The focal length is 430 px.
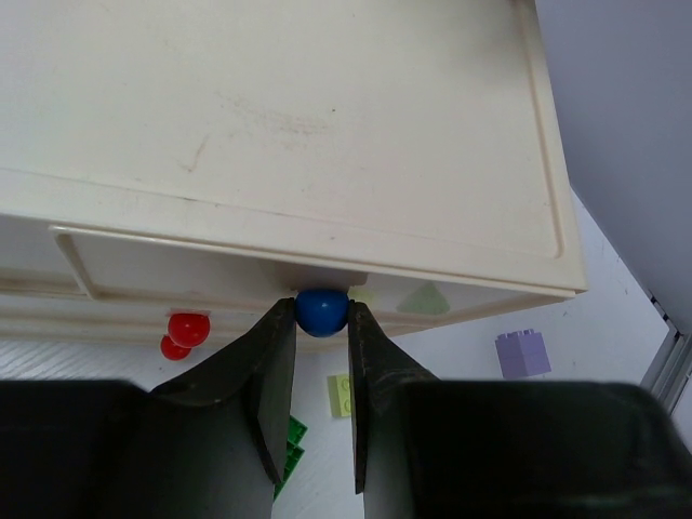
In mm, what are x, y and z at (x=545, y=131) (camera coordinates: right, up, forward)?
(76, 49, 155)

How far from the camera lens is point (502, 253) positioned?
0.431ft

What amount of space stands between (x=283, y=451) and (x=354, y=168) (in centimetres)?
8.5

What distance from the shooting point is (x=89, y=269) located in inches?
4.61

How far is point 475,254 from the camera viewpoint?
12.7cm

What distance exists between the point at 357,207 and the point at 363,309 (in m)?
0.034

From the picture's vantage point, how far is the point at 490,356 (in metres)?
0.420

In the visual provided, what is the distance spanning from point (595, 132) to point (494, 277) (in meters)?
0.541

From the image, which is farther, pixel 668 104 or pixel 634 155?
pixel 634 155

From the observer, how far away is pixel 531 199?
0.144 metres

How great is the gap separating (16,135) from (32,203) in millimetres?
15

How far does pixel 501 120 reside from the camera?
0.149 meters

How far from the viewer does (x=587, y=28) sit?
49.8cm

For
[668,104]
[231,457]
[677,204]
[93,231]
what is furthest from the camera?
[677,204]

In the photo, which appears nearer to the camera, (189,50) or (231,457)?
(231,457)

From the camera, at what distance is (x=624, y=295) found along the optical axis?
0.535 metres

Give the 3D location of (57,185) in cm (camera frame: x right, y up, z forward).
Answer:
(-5.7, 1.6, 8.6)
